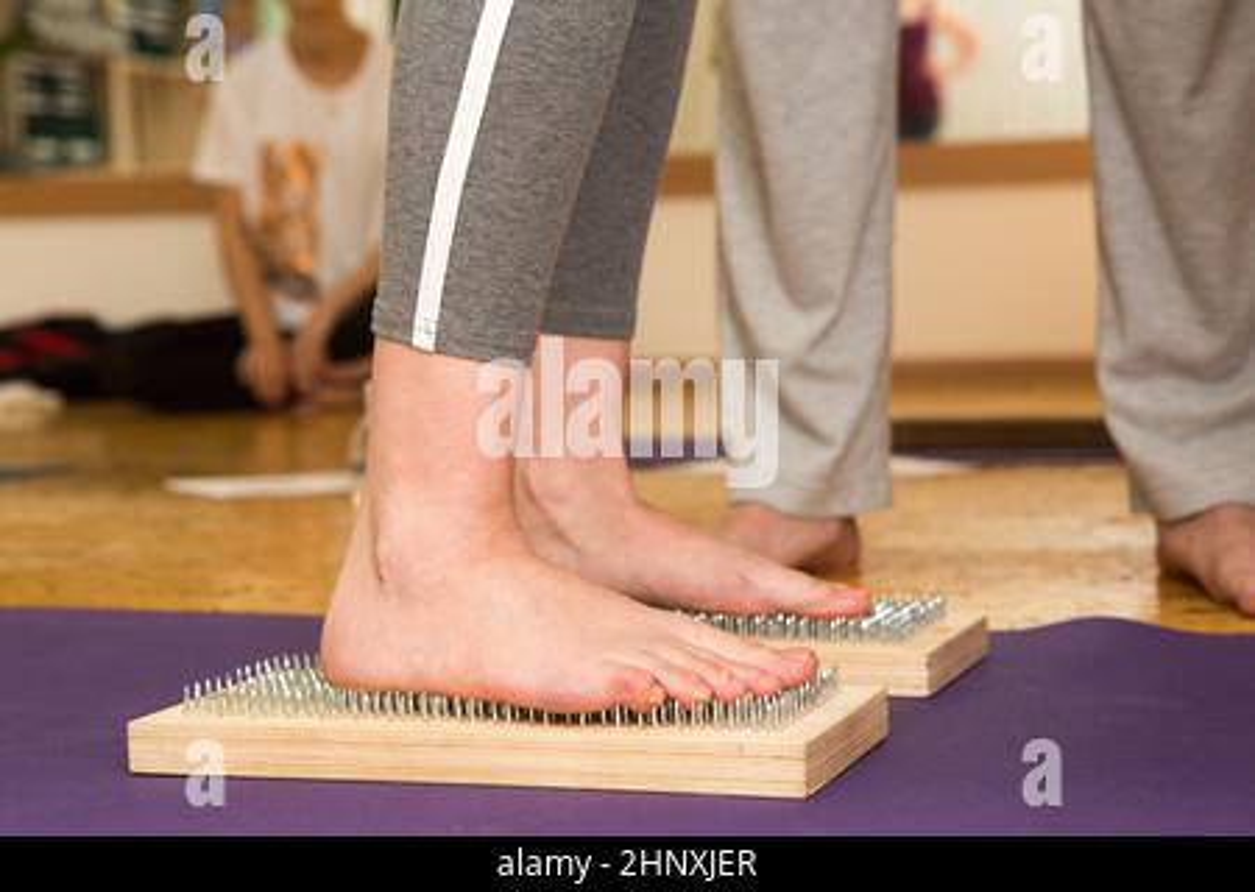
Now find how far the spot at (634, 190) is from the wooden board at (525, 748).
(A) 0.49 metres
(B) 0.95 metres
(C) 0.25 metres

A

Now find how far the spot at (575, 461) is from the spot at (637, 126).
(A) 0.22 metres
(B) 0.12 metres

A

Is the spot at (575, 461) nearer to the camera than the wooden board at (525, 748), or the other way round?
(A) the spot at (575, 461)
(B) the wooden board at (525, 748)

B

